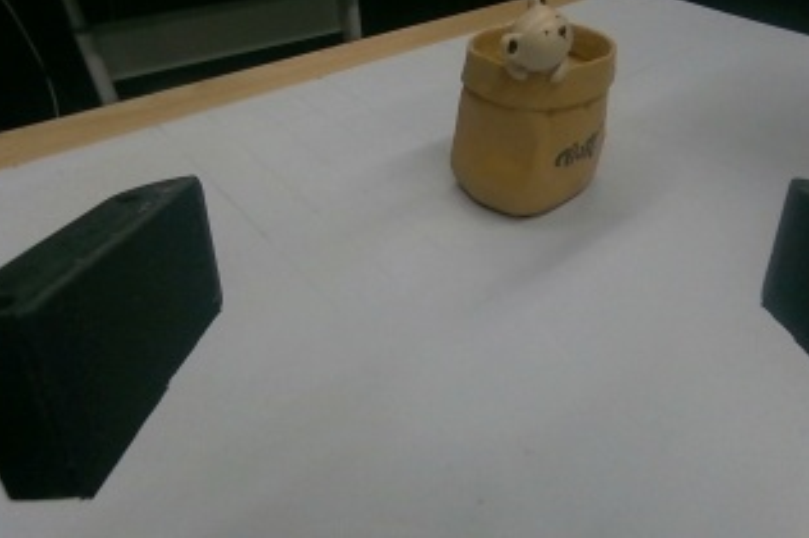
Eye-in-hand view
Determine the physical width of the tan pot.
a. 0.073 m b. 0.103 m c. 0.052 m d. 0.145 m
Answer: a.
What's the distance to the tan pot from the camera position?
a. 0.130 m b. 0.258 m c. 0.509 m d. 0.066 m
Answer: b.
